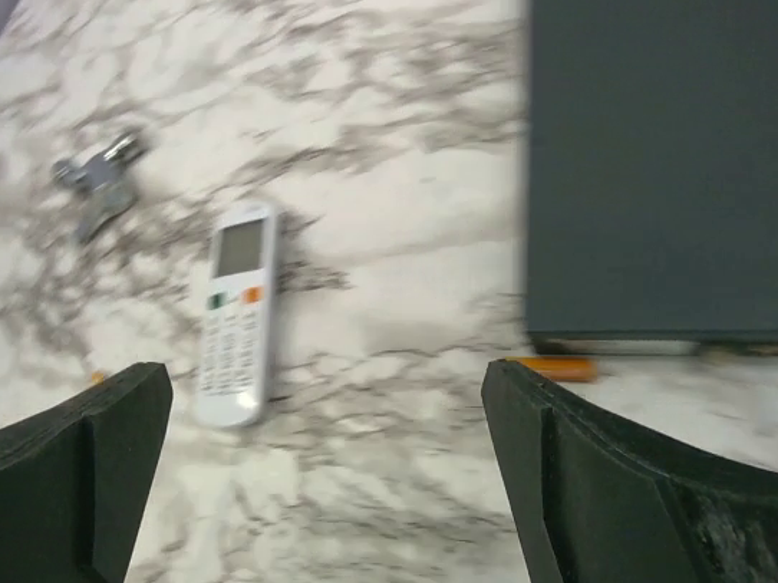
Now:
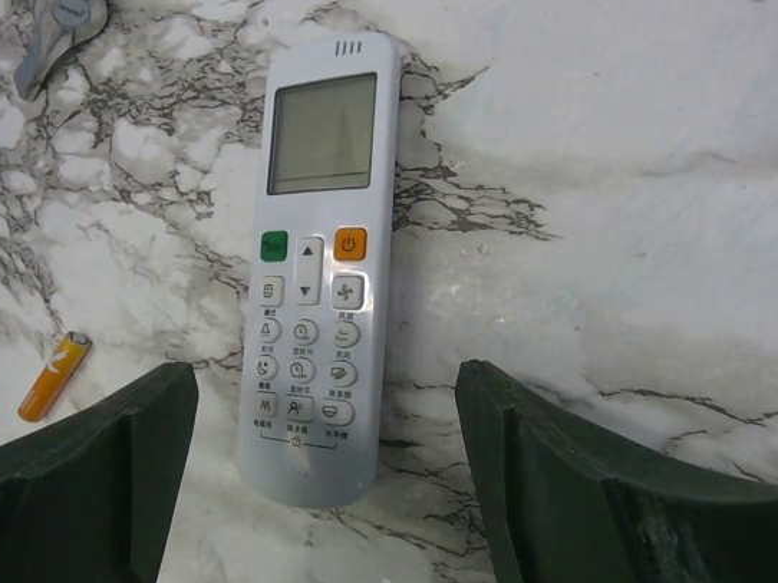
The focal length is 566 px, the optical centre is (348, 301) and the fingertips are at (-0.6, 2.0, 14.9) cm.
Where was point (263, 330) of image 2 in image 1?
[209, 342]
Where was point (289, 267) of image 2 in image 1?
[222, 310]
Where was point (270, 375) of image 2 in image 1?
[212, 363]
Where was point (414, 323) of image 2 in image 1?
[288, 336]
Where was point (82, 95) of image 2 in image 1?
[114, 242]
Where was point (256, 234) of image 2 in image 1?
[207, 300]
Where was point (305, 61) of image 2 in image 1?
[233, 215]
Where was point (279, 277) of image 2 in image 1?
[217, 316]
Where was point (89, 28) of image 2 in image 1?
[121, 207]
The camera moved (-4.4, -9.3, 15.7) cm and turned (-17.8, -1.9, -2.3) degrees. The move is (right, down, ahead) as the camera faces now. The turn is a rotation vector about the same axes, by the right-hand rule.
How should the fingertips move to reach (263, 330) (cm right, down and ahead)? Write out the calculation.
In image 1: (209, 342)
Lens distortion: small
With the camera's turn undone = (209, 342) rotated by (17.8, 1.9, 2.3) degrees = (227, 158)
Disparity in y = 158 − 330 = -172 px
Pixels from centre = 158 − 301 = -143 px
Depth = (focal length × move down − pixels from centre × move ahead) ÷ disparity = (566 × (-9.3) − (-143) × 15.7) ÷ (-172) = (-5263.8 − (-2245.1)) ÷ (-172) = -3018.7 ÷ (-172) = 17.6 cm
Right of the camera = (x − centre x) × depth ÷ focal length = (263 − 348) × 17.6 ÷ 566 = -2.6 cm
Down from the camera = (y − centre y) × depth ÷ focal length = (330 − 301) × 17.6 ÷ 566 = 0.9 cm
From the fingertips = (right, down, depth) − fingertips = (-2.6, 0.9, 17.6) − (-0.6, 2.0, 14.9) = (-2.0, -1.1, 2.7) cm
Between the fingers? no
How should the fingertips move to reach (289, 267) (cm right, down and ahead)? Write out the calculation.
In image 1: (222, 310)
Lens distortion: small
With the camera's turn undone = (222, 310) rotated by (17.8, 1.9, 2.3) degrees = (240, 125)
Disparity in y = 125 − 267 = -142 px
Pixels from centre = 125 − 301 = -176 px
Depth = (focal length × move down − pixels from centre × move ahead) ÷ disparity = (566 × (-9.3) − (-176) × 15.7) ÷ (-142) = (-5263.8 − (-2763.2)) ÷ (-142) = -2500.6 ÷ (-142) = 17.6 cm
Right of the camera = (x − centre x) × depth ÷ focal length = (289 − 348) × 17.6 ÷ 566 = -1.8 cm
Down from the camera = (y − centre y) × depth ÷ focal length = (267 − 301) × 17.6 ÷ 566 = -1.1 cm
From the fingertips = (right, down, depth) − fingertips = (-1.8, -1.1, 17.6) − (-0.6, 2.0, 14.9) = (-1.2, -3.1, 2.7) cm
Between the fingers? no
